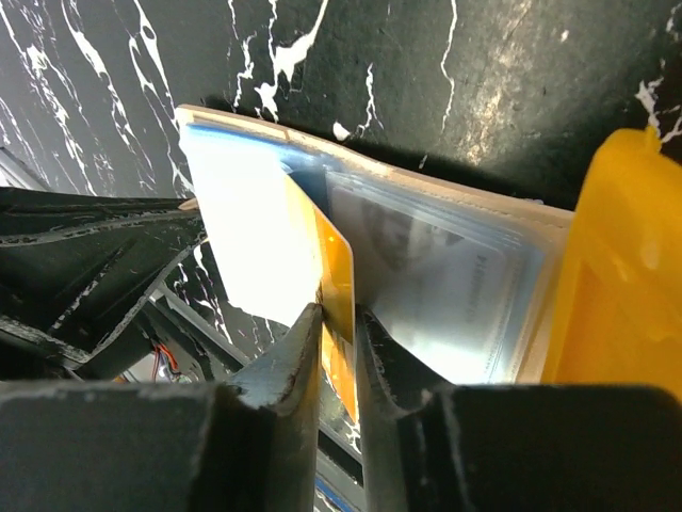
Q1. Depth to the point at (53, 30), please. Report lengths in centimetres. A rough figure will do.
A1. The camera is 21 centimetres from the point at (53, 30).

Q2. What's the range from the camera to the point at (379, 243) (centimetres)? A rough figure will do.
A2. Looks like 13 centimetres.

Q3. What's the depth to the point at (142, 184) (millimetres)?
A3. Its depth is about 246 millimetres.

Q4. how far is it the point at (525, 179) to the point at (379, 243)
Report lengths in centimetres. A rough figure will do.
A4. Close to 5 centimetres.

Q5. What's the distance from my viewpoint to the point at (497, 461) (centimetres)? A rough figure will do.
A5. Roughly 3 centimetres.

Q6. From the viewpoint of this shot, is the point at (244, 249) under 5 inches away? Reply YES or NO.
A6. NO.

